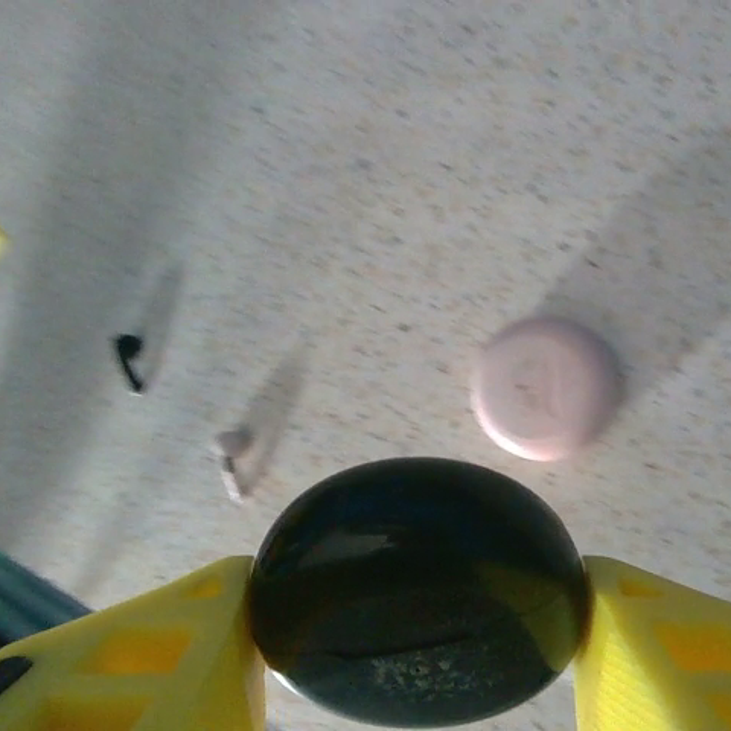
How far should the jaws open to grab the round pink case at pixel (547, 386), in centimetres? 5.0
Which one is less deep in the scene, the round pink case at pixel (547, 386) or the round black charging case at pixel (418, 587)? round black charging case
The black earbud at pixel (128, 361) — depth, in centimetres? 32.3
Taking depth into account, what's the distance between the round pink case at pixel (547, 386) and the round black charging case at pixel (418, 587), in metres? 0.132
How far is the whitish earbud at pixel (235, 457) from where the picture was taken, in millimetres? 279
